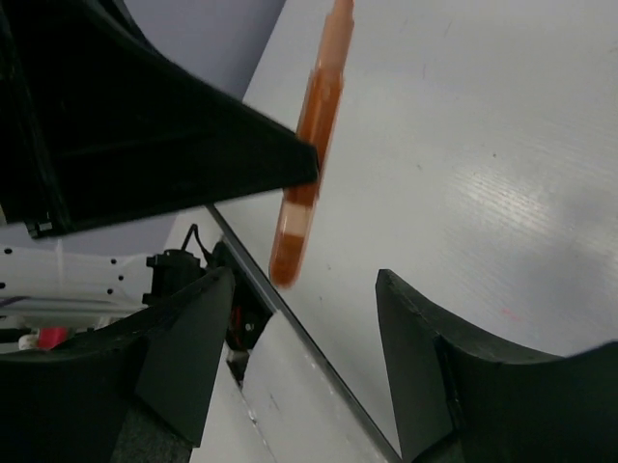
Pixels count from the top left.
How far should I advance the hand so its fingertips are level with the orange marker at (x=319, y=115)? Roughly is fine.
3 centimetres
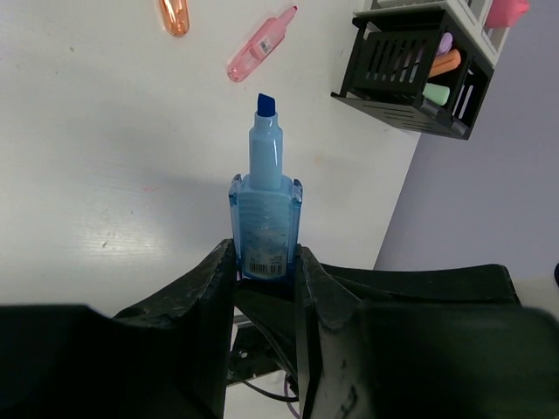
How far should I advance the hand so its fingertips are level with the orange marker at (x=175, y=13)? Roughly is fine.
25 centimetres
